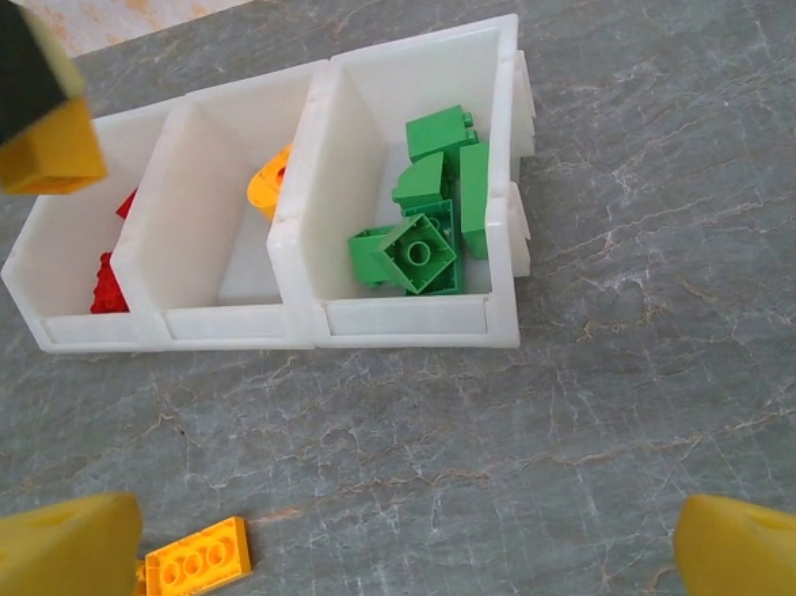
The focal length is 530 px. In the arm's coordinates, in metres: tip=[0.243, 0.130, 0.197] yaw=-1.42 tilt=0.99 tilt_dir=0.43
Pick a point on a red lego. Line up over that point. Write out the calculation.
Red lego: pixel (109, 301)
Going straight down, the gripper lands at: (560, 565)
Gap right in the image ≈ -0.312 m
Gap up in the image ≈ 0.187 m
Image right, in the arm's axes = (cos(yaw), sin(yaw)) = (cos(-1.42), sin(-1.42)) = (0.150, -0.989)
Image up, in the arm's axes = (-sin(yaw), cos(yaw)) = (0.989, 0.150)
Move = gap right × image right + gap up × image up = -0.312 × (0.150, -0.989) + 0.187 × (0.989, 0.150) = (0.138, 0.337) m
Goal = tip + move = (0.243, 0.130) + (0.138, 0.337) = (0.381, 0.467) m
Length of the move = √(0.138² + 0.337²) = 0.364 m
Already lined up (within 0.02 m)? 0.364 ≥ 0.02, so no
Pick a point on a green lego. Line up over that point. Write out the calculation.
Green lego: pixel (473, 156)
Going straight down, the gripper lands at: (560, 565)
Gap right in the image ≈ -0.018 m
Gap up in the image ≈ 0.223 m
Image right, in the arm's axes = (cos(yaw), sin(yaw)) = (cos(-1.42), sin(-1.42)) = (0.150, -0.989)
Image up, in the arm's axes = (-sin(yaw), cos(yaw)) = (0.989, 0.150)
Move = gap right × image right + gap up × image up = -0.018 × (0.150, -0.989) + 0.223 × (0.989, 0.150) = (0.218, 0.051) m
Goal = tip + move = (0.243, 0.130) + (0.218, 0.051) = (0.461, 0.181) m
Length of the move = √(0.218² + 0.051²) = 0.224 m
Already lined up (within 0.02 m)? 0.224 ≥ 0.02, so no
